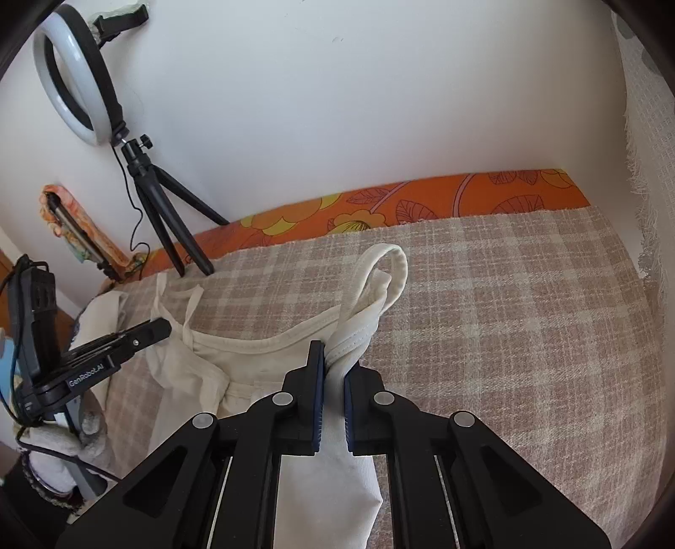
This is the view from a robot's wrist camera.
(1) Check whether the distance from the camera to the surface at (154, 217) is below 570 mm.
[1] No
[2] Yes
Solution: 2
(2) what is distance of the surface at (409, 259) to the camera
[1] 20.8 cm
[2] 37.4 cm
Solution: 1
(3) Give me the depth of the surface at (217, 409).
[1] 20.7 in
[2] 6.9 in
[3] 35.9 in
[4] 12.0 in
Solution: 2
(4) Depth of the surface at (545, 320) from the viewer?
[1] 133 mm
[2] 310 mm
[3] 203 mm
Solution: 1
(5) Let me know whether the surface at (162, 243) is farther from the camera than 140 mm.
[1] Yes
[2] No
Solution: 1
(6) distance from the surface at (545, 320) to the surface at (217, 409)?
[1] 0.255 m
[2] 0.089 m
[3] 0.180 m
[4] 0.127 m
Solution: 1
